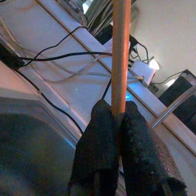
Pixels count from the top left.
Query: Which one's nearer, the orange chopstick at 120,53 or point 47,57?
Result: The orange chopstick at 120,53 is nearer.
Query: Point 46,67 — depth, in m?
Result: Close to 0.531 m.
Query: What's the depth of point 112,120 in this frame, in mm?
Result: That's 80 mm.
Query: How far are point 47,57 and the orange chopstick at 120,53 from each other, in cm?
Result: They're about 47.8 cm apart.
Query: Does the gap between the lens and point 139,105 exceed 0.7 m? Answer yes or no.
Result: No.
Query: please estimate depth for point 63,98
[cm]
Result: 52.9 cm or so.
